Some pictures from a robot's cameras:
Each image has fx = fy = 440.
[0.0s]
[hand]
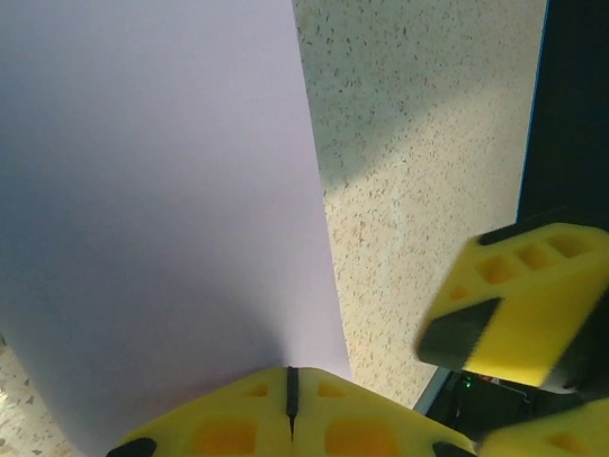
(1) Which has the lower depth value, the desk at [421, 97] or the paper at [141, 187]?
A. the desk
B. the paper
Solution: B.
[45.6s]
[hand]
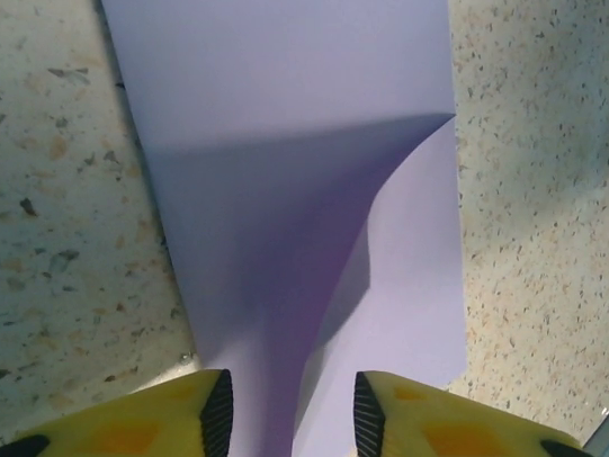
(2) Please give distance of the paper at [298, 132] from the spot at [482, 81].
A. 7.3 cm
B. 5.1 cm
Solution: A.
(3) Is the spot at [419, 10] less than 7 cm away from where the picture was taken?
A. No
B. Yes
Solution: A.
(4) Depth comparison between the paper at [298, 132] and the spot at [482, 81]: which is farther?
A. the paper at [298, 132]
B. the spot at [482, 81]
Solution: B.
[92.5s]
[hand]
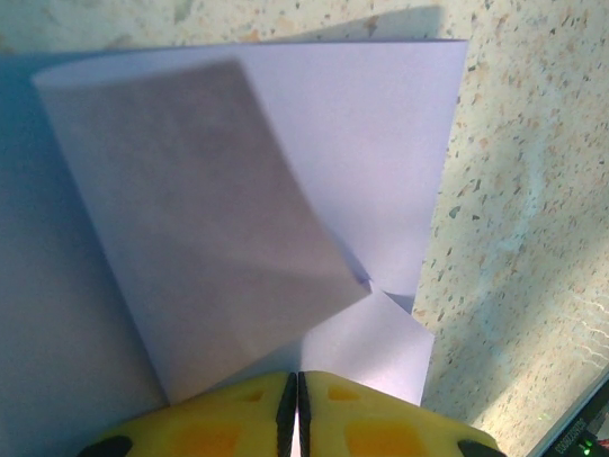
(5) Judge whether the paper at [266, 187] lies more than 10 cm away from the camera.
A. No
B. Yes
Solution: A.
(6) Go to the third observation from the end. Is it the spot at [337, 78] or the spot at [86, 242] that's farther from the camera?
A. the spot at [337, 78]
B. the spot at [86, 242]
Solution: A.
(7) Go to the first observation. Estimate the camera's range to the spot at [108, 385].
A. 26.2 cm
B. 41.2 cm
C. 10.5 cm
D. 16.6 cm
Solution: C.
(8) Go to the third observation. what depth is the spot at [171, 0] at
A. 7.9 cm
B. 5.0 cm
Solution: B.
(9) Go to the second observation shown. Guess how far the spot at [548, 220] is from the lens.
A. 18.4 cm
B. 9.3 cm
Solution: A.
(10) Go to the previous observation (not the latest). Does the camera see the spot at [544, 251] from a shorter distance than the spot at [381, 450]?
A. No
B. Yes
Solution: A.
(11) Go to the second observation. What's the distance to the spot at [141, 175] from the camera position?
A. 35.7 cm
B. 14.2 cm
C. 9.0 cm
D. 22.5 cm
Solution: C.
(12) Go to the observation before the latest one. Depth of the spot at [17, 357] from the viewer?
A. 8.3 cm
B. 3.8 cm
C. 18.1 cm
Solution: A.
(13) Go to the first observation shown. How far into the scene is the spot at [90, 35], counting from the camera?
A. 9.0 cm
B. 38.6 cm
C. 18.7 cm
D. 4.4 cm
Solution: A.
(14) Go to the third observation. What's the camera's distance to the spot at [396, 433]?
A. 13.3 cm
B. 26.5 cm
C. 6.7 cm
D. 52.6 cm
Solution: C.
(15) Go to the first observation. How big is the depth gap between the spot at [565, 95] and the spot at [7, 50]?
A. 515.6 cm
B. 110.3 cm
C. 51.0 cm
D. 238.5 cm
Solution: C.
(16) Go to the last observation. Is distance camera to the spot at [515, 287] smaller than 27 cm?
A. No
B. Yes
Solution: B.
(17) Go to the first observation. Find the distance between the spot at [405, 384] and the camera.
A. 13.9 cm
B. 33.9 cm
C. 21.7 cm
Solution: B.
